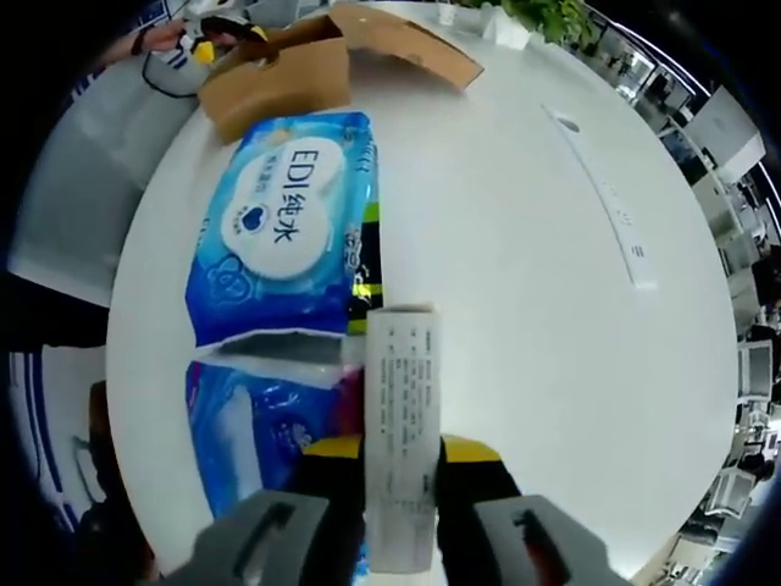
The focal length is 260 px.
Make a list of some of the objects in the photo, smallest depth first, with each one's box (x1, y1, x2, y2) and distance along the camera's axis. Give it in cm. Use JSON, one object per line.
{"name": "blue wet wipes pack", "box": [185, 361, 342, 518], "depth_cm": 8.2}
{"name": "blue wet wipes pack", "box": [185, 112, 377, 347], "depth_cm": 12.6}

